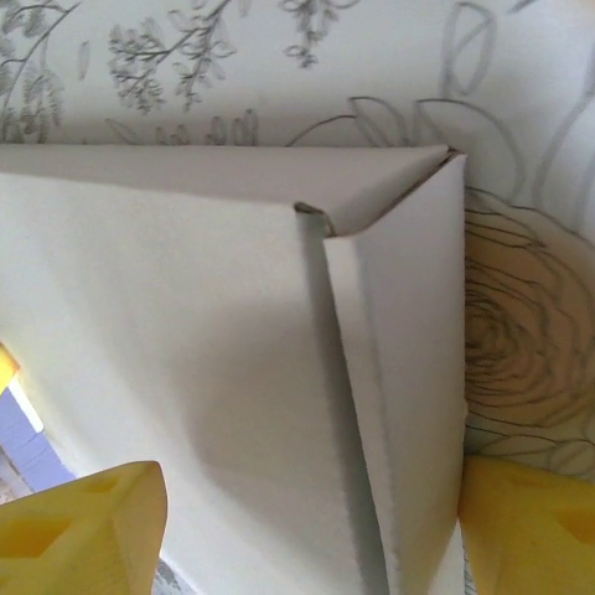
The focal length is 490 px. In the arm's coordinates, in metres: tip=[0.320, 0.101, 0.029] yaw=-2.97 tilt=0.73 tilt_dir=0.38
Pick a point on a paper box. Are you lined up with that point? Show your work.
Paper box: at (239, 316)
Going straight down, the gripper lands at: (310, 481)
Error right in the picture: about -0.004 m
Error up in the picture: about 0.043 m
Picture right, in the arm's axes = (cos(yaw), sin(yaw)) = (cos(-2.97), sin(-2.97)) = (-0.985, -0.171)
Picture up, in the arm's axes = (-sin(yaw), cos(yaw)) = (0.171, -0.985)
Move = error right * picture right + error up * picture up = -0.004 * (-0.985, -0.171) + 0.043 * (0.171, -0.985) = (0.011, -0.042) m
Target = tip + move = (0.320, 0.101) + (0.011, -0.042) = (0.331, 0.059) m
Length of the move = sqrt(0.011^2 + (-0.042)^2) = 0.043 m
Lined up (within 0.02 m)? 0.043 >= 0.02, so no
